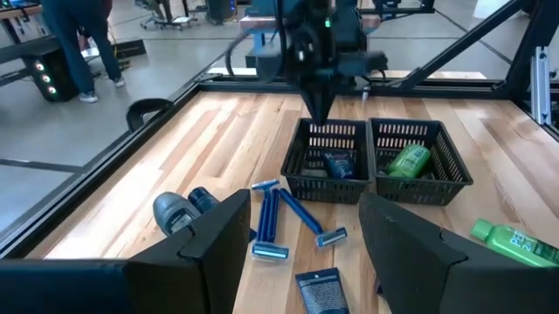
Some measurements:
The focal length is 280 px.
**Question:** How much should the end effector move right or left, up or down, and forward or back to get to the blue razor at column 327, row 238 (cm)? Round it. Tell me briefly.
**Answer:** Shift 4 cm right, 14 cm down and 17 cm forward.

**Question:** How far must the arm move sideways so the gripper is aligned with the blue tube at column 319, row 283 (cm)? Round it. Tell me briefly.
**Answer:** Just about 3 cm right.

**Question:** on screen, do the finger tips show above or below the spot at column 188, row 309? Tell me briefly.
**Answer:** The finger tips appear above the spot at column 188, row 309 in the picture.

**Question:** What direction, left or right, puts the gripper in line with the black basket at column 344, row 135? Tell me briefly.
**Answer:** Hmm, right.

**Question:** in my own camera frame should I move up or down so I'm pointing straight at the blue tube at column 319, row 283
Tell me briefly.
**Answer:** Down, toward the blue tube at column 319, row 283.

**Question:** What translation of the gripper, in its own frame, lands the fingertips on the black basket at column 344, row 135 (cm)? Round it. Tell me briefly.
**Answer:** Shift 9 cm right, 7 cm down and 35 cm forward.

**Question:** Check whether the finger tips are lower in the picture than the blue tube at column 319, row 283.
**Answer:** No.

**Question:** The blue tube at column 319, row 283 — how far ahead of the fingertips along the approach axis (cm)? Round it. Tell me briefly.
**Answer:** Looks like 12 cm.

